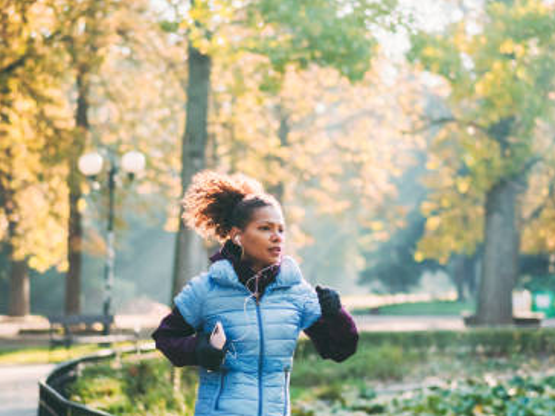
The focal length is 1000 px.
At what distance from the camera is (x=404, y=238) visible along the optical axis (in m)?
56.1

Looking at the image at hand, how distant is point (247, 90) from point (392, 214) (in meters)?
19.3

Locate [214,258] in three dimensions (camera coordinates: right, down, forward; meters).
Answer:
(-0.26, 0.21, 4.20)

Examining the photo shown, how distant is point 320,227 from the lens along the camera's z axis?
249 feet

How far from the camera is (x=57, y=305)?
48.9 meters

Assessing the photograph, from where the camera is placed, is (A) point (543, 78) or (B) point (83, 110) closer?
(A) point (543, 78)

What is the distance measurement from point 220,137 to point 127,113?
9.43 ft

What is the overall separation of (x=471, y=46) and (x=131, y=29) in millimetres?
8214

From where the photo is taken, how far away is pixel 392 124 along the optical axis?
3537 centimetres

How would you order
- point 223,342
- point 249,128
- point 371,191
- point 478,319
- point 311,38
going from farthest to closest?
point 371,191
point 249,128
point 478,319
point 311,38
point 223,342

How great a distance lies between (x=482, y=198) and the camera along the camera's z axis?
3246 cm

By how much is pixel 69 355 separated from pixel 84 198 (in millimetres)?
7900

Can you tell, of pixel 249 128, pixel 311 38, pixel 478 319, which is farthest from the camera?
pixel 249 128

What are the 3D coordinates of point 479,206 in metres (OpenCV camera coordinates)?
(6.70, -0.05, 32.90)

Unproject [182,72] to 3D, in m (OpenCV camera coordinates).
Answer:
(-2.40, -3.43, 25.37)

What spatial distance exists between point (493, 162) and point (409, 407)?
10573 mm

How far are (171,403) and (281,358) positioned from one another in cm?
880

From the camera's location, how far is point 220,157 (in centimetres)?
3182

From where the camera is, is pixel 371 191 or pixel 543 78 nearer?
pixel 543 78

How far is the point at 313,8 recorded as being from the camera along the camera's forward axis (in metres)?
19.0

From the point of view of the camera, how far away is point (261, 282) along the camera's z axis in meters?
4.08

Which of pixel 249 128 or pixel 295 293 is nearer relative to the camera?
pixel 295 293

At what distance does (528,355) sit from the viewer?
19.3 m
